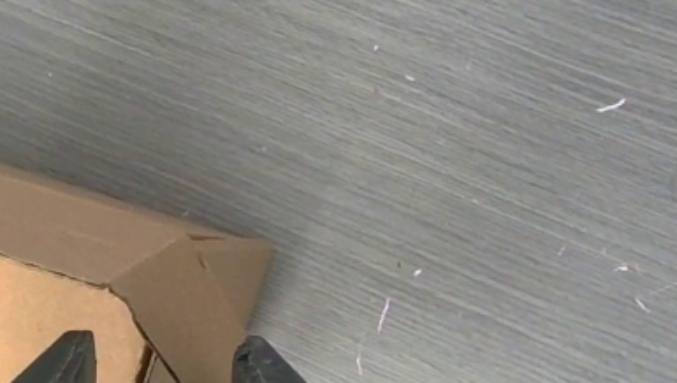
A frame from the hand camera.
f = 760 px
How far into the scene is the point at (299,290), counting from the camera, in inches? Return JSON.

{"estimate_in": 14}

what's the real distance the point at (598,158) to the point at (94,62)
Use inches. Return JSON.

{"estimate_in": 10}

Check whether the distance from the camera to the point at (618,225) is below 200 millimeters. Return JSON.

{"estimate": false}

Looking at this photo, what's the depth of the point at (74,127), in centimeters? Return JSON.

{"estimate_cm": 37}

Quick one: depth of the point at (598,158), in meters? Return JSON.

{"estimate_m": 0.37}

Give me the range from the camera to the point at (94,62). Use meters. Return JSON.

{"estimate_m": 0.38}

